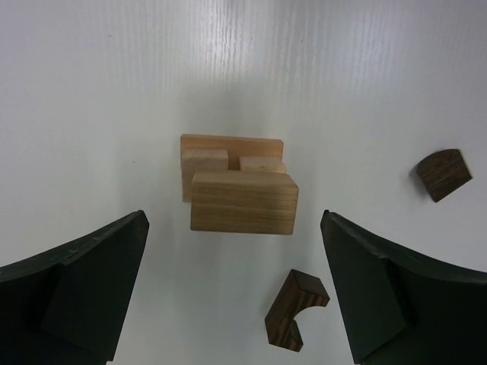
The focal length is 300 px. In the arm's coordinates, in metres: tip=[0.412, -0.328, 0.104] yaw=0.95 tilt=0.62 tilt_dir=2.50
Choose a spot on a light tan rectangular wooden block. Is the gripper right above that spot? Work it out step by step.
Light tan rectangular wooden block: pixel (246, 201)
Where the gripper would land: (233, 208)
Error right in the picture ~ 0.007 m
Error up in the picture ~ 0.004 m
Picture right, in the arm's axes = (cos(yaw), sin(yaw)) = (cos(0.95), sin(0.95)) = (0.582, 0.813)
Picture up, in the arm's axes = (-sin(yaw), cos(yaw)) = (-0.813, 0.582)
Move = error right * picture right + error up * picture up = 0.007 * (0.582, 0.813) + 0.004 * (-0.813, 0.582) = (0.001, 0.008) m
New position = tip + move = (0.412, -0.328) + (0.001, 0.008) = (0.413, -0.320) m
Distance to move = sqrt(0.001**2 + 0.008**2) = 0.008 m
Lined up (within 0.02 m)? 0.008 < 0.02, so yes
